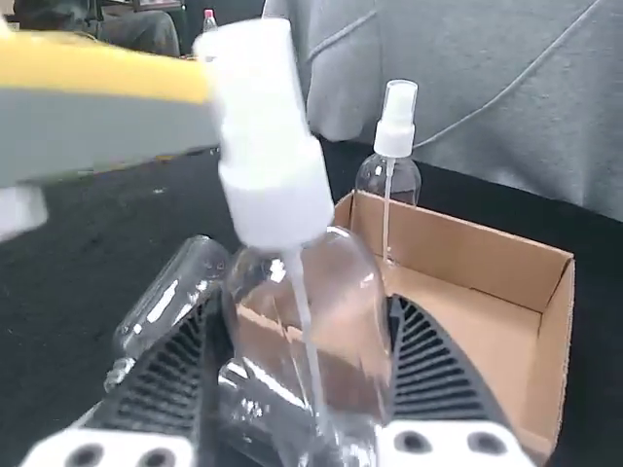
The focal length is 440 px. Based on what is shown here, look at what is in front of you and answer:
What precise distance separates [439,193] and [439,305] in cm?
16.3

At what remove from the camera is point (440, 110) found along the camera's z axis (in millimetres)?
449

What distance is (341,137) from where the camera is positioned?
1.677 feet

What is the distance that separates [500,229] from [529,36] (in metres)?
0.16

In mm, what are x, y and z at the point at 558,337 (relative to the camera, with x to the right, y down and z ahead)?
(138, 59, 242)

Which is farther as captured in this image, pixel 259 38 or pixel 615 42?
pixel 615 42

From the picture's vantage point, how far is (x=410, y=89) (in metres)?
0.26

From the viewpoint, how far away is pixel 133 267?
0.34m

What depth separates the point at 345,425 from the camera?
11.5 centimetres

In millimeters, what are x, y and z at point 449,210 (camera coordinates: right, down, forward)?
(136, -17, 418)

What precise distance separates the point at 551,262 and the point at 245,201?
0.26 m

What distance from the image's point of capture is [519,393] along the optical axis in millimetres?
257

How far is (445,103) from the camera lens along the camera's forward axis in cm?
44.0

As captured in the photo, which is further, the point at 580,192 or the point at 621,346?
the point at 580,192

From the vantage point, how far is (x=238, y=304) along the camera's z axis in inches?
4.52

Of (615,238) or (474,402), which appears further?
(615,238)

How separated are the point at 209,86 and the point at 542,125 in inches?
15.55
